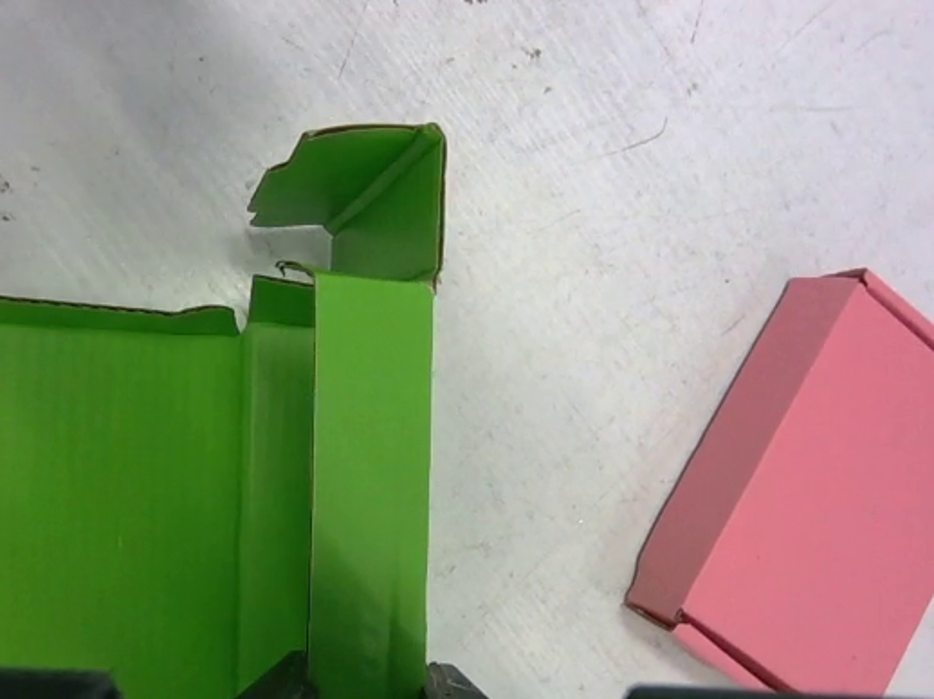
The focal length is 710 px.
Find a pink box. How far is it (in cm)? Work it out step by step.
Pixel: (814, 503)
Opposite edges: (731, 675), (927, 321)
Span in the image = √((927 − 731)² + (675 − 321)²) = 405 px
Physical span ≈ 12.5 cm
Depth = focal length × physical span / span in the image = 710 × 12.5 / 405 = 21.9 cm
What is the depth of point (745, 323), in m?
0.231
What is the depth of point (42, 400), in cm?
17.2
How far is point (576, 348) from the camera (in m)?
0.216
